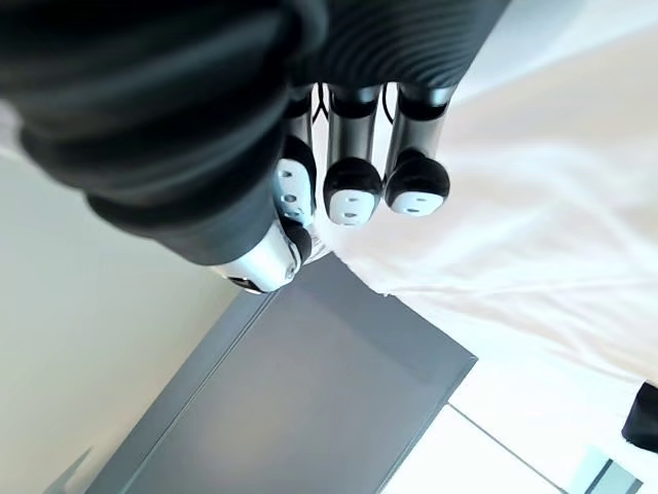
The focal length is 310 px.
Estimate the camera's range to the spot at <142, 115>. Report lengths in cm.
3.9

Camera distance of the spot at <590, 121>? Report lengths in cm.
11.0

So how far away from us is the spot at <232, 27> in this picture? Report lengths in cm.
3.6

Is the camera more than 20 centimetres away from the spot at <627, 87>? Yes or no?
no

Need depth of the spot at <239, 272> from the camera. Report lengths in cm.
8.9

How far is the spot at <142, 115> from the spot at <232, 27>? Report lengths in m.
0.016

